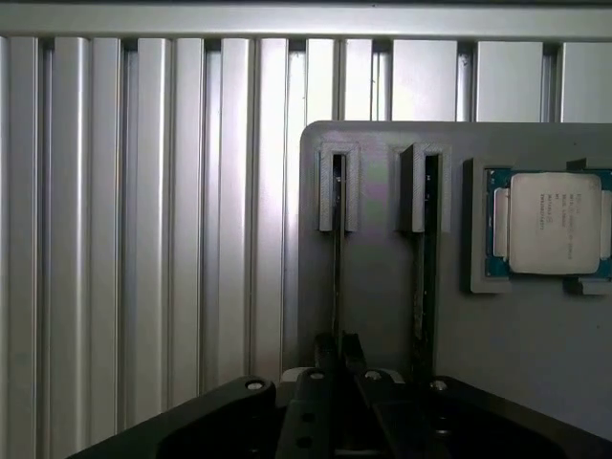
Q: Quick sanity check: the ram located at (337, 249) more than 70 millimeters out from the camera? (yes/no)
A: Yes.
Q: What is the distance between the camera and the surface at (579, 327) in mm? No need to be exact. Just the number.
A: 167
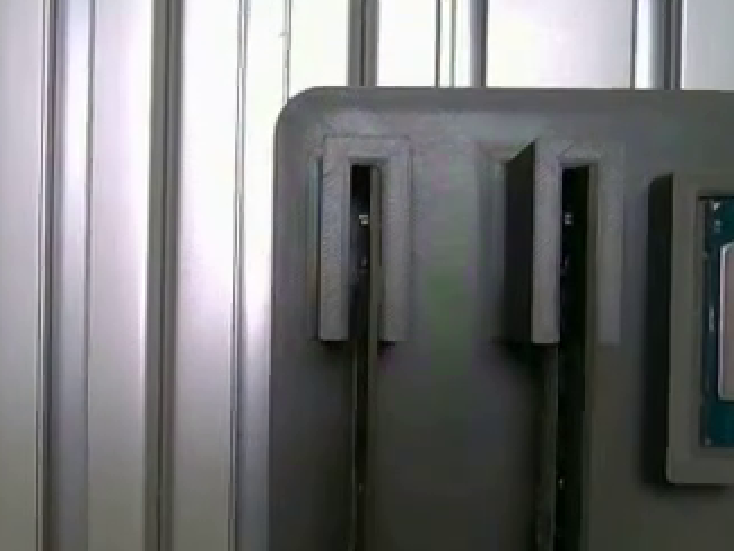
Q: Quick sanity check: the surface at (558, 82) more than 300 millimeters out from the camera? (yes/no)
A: No.
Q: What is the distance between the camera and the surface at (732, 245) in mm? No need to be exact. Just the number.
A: 167
